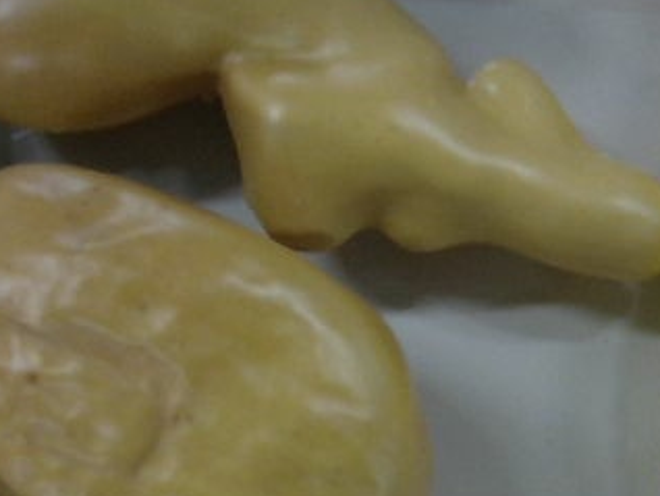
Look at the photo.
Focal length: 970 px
How far away from the viewer does point [602, 221] sit? Roughly is fine. Answer in a sentence.
Answer:
The distance between the lens and point [602, 221] is 17 cm.
How far off is point [559, 250] from point [46, 5]? Roughly is fine. Answer in a sentence.
Answer:
distance from point [46, 5] to point [559, 250] is roughly 10 cm
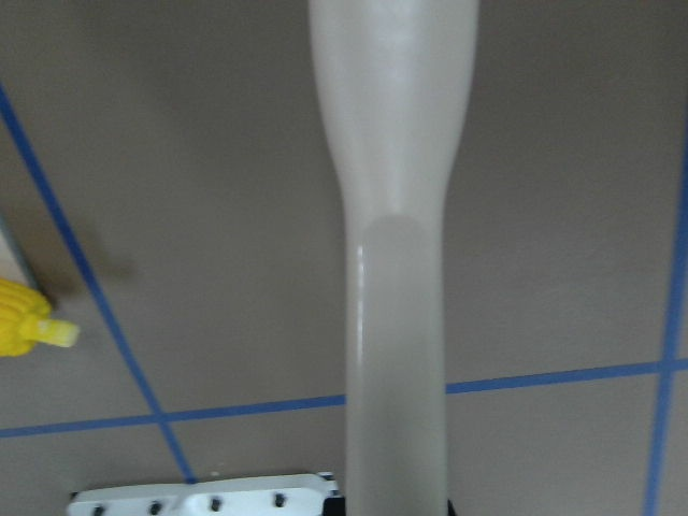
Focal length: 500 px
How far away from the viewer does point [598, 497] sit? Roughly is fine. Answer in a sentence.
Answer:
The distance between the lens and point [598, 497] is 41 cm.
How far off is point [227, 144] from point [112, 189]? Roughly is fine. Answer in a sentence.
Answer:
distance from point [112, 189] to point [227, 144] is roughly 9 cm
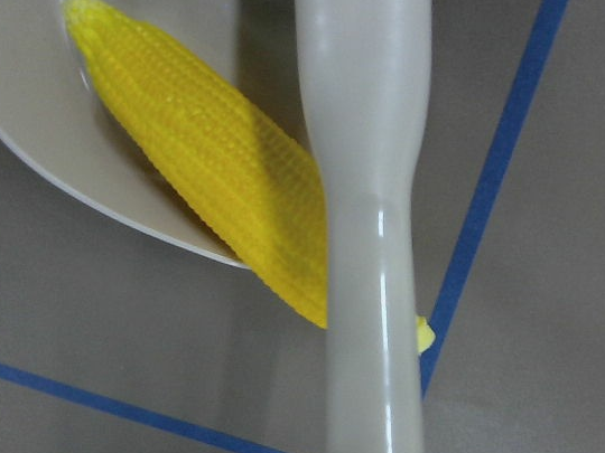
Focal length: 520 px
How far away from the viewer does point [590, 113] sit? Roughly is fine. Answer in a sentence.
Answer:
The distance between the lens and point [590, 113] is 21 cm.
How far off is point [590, 113] from point [454, 45]? Roughly is fine. Answer in a sentence.
Answer:
distance from point [454, 45] to point [590, 113] is roughly 6 cm
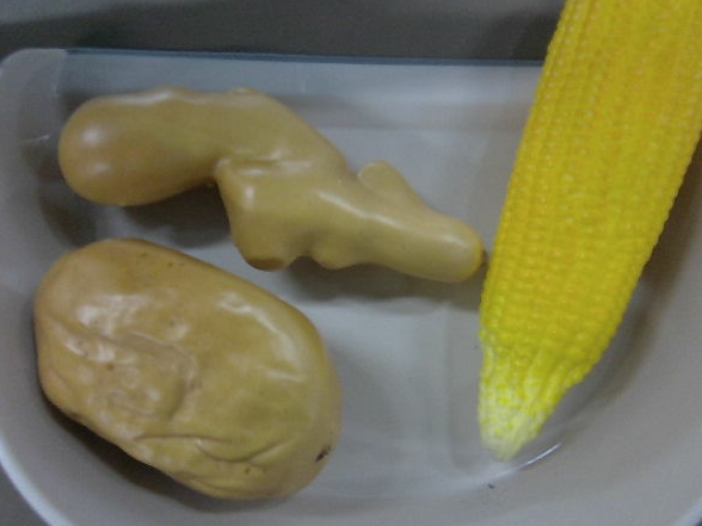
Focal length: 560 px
How far away from the viewer does point [439, 253] sit? Roughly is fine. Answer in a sentence.
Answer:
The distance between the lens and point [439, 253] is 18 cm.
How far off is point [615, 400] from point [80, 497]? Roughly is fine. Answer in a sentence.
Answer:
distance from point [80, 497] to point [615, 400] is roughly 16 cm
